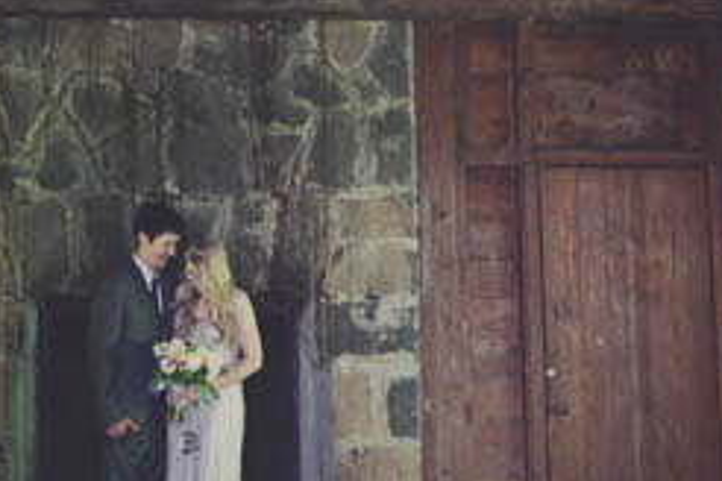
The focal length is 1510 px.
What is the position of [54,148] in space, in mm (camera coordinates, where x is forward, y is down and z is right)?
(8060, -498, -1656)

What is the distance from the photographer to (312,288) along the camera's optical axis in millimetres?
8102

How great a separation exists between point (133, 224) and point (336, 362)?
1298 millimetres

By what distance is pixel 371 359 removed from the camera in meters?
8.05

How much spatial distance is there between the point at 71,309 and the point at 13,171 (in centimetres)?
83

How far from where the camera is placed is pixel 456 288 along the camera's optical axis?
844cm

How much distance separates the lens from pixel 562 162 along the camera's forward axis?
8.57 metres

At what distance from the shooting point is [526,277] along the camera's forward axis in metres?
8.48

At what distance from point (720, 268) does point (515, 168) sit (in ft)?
4.10

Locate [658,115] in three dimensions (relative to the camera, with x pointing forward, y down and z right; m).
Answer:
(8.72, -0.71, 1.66)

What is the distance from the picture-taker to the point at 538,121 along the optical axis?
339 inches

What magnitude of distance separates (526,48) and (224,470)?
3.01 meters

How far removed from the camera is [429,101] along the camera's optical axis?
852 cm

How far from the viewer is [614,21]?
872 centimetres

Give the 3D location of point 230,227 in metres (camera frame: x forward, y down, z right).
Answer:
(8.11, -0.07, -0.70)

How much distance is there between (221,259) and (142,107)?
3.70ft

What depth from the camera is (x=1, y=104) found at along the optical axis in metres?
8.04

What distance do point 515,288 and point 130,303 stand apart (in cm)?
224
